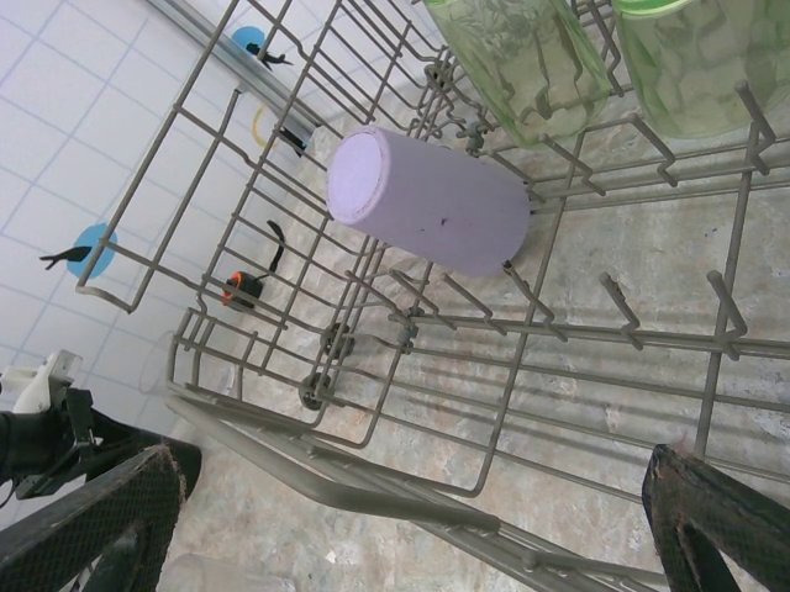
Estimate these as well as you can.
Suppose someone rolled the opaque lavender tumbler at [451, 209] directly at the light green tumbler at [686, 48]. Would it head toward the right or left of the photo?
right
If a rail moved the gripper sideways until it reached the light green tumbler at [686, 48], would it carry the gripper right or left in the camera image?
right
